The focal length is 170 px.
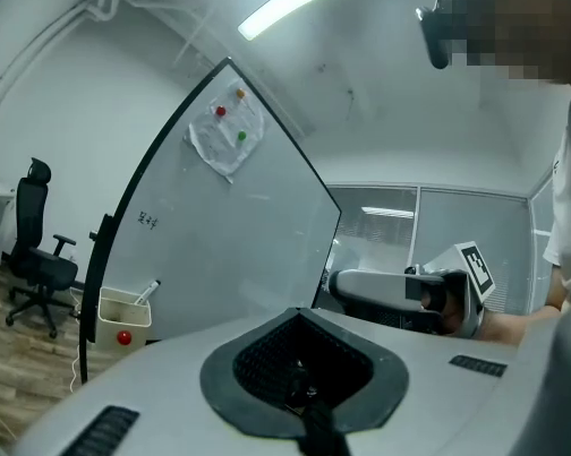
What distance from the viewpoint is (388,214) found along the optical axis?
5.574 feet

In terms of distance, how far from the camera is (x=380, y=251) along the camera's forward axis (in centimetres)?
163.7

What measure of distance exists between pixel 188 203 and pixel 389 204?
1932 millimetres

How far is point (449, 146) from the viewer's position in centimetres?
142.0

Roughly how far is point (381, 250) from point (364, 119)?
207.8cm

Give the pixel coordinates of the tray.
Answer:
(120, 313)

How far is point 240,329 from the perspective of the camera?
8.2 cm

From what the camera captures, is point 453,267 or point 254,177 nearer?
point 453,267

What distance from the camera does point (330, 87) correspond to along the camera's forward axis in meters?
1.971

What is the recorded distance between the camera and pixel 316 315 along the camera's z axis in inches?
3.89

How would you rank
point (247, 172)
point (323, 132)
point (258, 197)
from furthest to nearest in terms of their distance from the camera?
point (323, 132) → point (258, 197) → point (247, 172)

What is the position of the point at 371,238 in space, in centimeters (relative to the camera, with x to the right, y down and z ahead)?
(93.3, 11.5, 173.9)

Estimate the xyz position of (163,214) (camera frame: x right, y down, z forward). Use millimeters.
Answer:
(-310, -33, 389)

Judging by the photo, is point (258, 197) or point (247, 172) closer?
point (247, 172)

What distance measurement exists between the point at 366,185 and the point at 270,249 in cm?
173.2

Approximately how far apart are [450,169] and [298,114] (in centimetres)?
241.4

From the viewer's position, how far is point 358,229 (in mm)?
1858

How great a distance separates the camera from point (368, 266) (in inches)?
65.51
